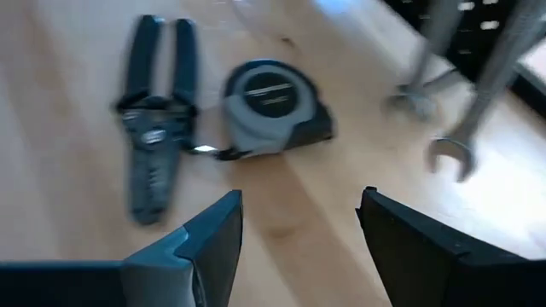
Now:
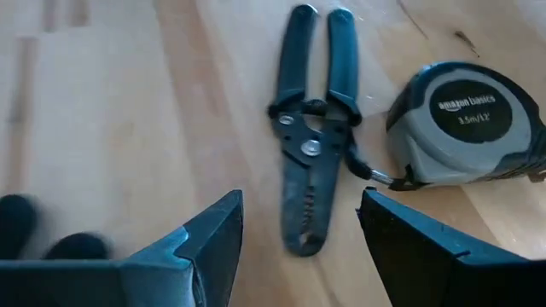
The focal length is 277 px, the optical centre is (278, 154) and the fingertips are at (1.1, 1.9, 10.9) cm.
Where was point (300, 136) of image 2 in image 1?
[143, 127]
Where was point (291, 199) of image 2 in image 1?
[137, 179]
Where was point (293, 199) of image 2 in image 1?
[139, 180]
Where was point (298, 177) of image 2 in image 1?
[143, 161]
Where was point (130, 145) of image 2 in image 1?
out of view
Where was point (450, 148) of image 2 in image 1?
[256, 123]
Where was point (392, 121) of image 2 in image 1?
[221, 108]
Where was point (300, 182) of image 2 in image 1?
[145, 164]
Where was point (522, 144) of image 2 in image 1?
[307, 116]
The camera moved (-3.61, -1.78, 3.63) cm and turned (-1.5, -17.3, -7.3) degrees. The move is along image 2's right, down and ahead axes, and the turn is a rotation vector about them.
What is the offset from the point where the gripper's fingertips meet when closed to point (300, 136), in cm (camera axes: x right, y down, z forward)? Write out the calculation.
Same point in image 1: (143, 127)
Lens distortion: small
With the camera's turn undone = (143, 127) rotated by (1.5, 17.3, 7.3) degrees = (240, 112)
Disparity in x = 240 - 300 = -60 px
Pixels from centre = 240 - 278 = -38 px
Depth = (focal length * move right - pixels from centre * move ahead) / disparity = (277 * (-3.61) - (-38) * 3.63) / (-60) = (-999.97 - (-137.94)) / (-60) = -862.03 / (-60) = 14.4 cm
Right of the camera = (x - centre x) * depth / focal length = (300 - 278) * 14.4 / 277 = 1.1 cm
Down from the camera = (y - centre y) * depth / focal length = (136 - 154) * 14.4 / 277 = -0.9 cm
Offset = (right, down, depth) - fingertips = (1.1, -0.9, 14.4) - (1.1, 1.9, 10.9) = (0.0, -2.8, 3.5) cm
Is that point where the fingertips would close? no
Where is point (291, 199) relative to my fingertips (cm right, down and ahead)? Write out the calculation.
Same point in image 1: (137, 179)
Lens distortion: small
With the camera's turn undone = (137, 179) rotated by (1.5, 17.3, 7.3) degrees = (229, 158)
Disparity in x = 229 - 291 = -62 px
Pixels from centre = 229 - 278 = -49 px
Depth = (focal length * move right - pixels from centre * move ahead) / disparity = (277 * (-3.61) - (-49) * 3.63) / (-62) = (-999.97 - (-177.87)) / (-62) = -822.1 / (-62) = 13.3 cm
Right of the camera = (x - centre x) * depth / focal length = (291 - 278) * 13.3 / 277 = 0.6 cm
Down from the camera = (y - centre y) * depth / focal length = (199 - 154) * 13.3 / 277 = 2.2 cm
Offset = (right, down, depth) - fingertips = (0.6, 2.2, 13.3) - (1.1, 1.9, 10.9) = (-0.5, 0.3, 2.4) cm
Is that point where the fingertips would close? no
